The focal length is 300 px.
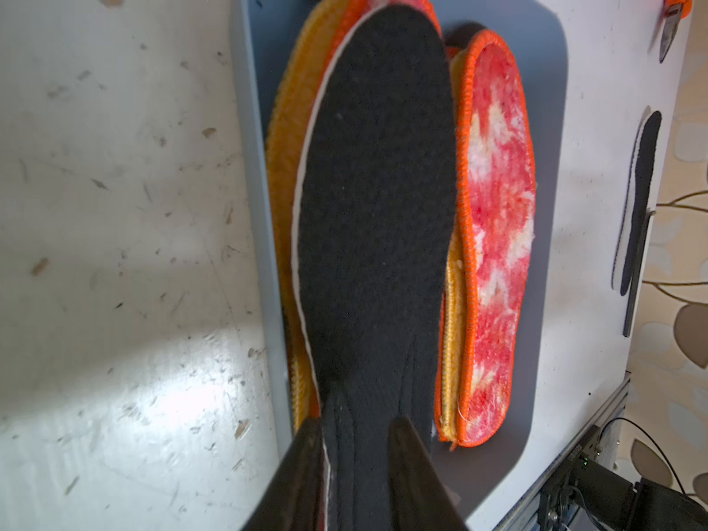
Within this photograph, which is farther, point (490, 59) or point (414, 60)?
point (490, 59)

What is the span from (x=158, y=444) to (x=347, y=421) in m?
0.073

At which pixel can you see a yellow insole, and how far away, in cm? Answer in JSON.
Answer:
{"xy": [283, 183], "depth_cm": 10.6}

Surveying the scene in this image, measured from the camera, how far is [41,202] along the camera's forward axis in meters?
0.086

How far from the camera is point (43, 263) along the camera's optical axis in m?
0.088

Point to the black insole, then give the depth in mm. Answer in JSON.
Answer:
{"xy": [375, 207], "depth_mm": 106}

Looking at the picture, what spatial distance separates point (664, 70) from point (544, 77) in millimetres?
416

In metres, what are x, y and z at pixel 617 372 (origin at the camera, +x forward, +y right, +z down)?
(0.522, 0.470, 0.178)

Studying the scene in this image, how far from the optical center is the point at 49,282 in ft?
0.293

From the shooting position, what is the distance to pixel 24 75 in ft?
0.262

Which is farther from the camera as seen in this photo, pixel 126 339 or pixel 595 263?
pixel 595 263

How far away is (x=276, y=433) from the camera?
0.143m

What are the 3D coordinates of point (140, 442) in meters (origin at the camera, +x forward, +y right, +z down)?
(0.110, -0.079, 0.061)

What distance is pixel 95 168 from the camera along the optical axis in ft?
0.298

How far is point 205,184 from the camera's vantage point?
0.109 meters

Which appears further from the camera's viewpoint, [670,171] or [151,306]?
[670,171]

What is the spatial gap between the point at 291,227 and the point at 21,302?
0.262 feet

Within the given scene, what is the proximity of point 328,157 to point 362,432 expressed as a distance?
3.85 inches

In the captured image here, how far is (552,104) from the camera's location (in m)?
0.186
